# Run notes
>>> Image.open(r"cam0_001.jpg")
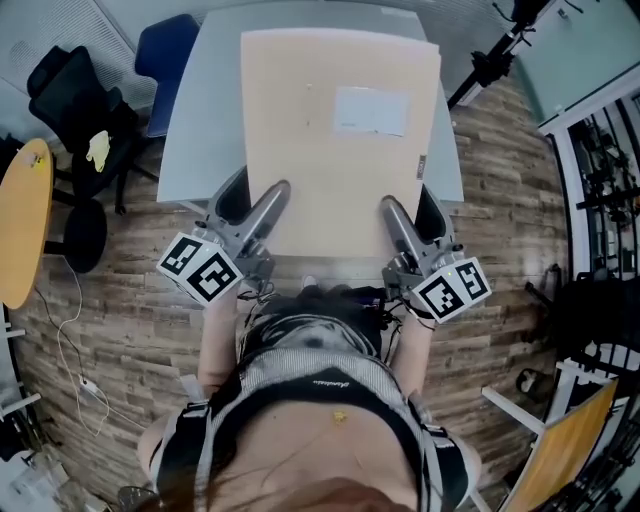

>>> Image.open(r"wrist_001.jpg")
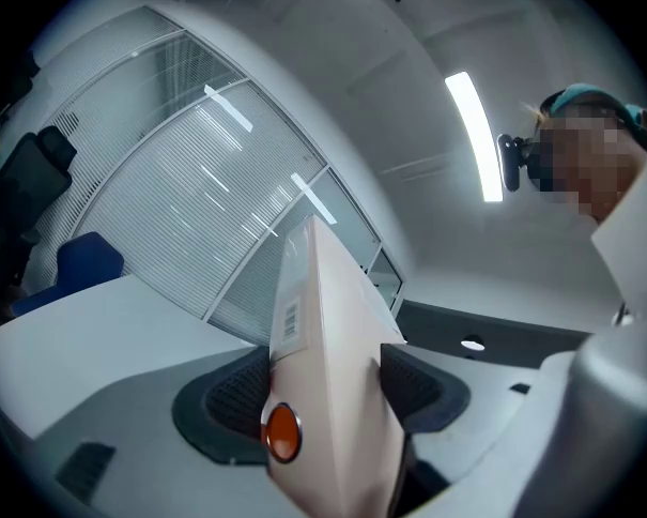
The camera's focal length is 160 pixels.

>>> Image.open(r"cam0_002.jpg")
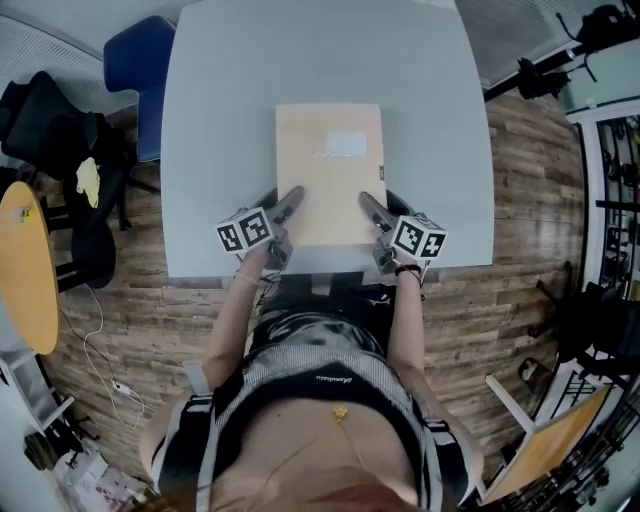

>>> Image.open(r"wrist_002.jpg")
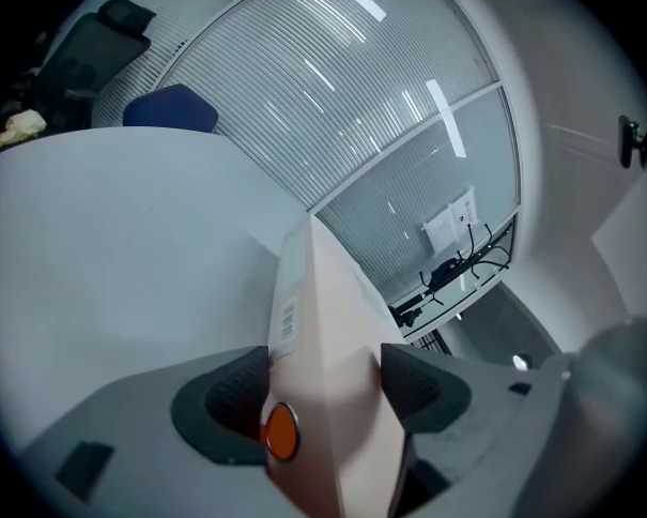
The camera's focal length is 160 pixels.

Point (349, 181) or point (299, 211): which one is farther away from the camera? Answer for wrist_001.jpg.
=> Of point (349, 181) and point (299, 211), the one farther from the camera is point (349, 181).
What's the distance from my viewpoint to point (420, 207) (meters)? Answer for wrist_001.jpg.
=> From the lens, point (420, 207) is about 2.38 m away.
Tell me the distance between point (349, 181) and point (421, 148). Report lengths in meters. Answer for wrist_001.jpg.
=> Point (349, 181) and point (421, 148) are 1.20 m apart.
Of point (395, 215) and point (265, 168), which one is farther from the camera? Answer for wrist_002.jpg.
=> Of point (265, 168) and point (395, 215), the one with the larger depth is point (395, 215).
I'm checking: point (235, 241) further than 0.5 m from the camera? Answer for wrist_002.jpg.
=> No.
